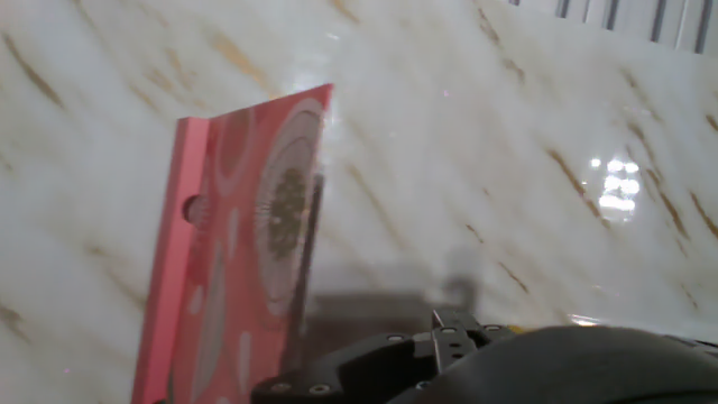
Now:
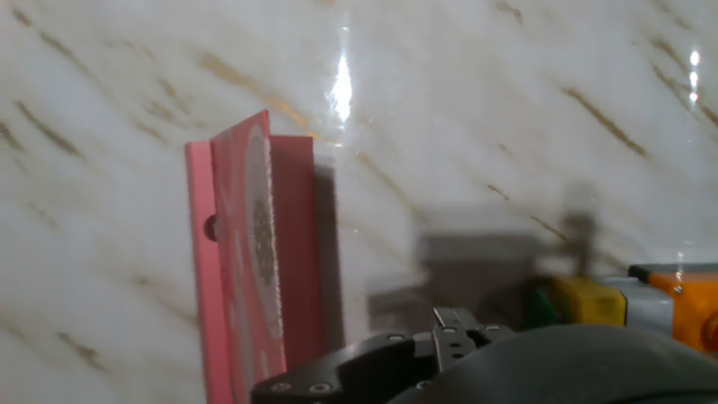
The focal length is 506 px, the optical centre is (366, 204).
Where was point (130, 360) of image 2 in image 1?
[58, 334]
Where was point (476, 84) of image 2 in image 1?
[472, 128]
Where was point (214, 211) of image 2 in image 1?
[198, 191]
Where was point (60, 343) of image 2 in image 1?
out of view
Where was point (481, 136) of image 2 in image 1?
[468, 176]
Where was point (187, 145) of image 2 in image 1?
[183, 120]
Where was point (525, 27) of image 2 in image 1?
[525, 87]
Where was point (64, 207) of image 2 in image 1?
[28, 154]
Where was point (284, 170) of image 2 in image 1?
hidden
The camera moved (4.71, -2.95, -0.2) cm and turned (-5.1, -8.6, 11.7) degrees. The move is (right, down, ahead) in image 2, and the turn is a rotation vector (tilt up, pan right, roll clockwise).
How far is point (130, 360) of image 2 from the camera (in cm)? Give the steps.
In image 1: (58, 334)
Lens distortion: small
Without the rotation = (58, 334) rotated by (5.1, 8.6, -11.7) degrees = (184, 327)
Disparity in x = 184 − 130 = 54 px
Pixels from centre = 184 − 366 = -182 px
Depth = (focal length × move right − pixels from centre × move ahead) ÷ disparity = (506 × 4.71 − (-182) × (-0.2)) ÷ 54 = (2383.26 − 36.4) ÷ 54 = 2346.86 ÷ 54 = 43.5 cm
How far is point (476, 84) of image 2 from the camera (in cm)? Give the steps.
In image 1: (472, 128)
Lens distortion: small
Without the rotation = (472, 128) rotated by (5.1, 8.6, -11.7) degrees = (533, 48)
Disparity in x = 533 − 476 = 57 px
Pixels from centre = 533 − 366 = 167 px
Depth = (focal length × move right − pixels from centre × move ahead) ÷ disparity = (506 × 4.71 − 167 × (-0.2)) ÷ 57 = (2383.26 − (-33.4)) ÷ 57 = 2416.66 ÷ 57 = 42.4 cm
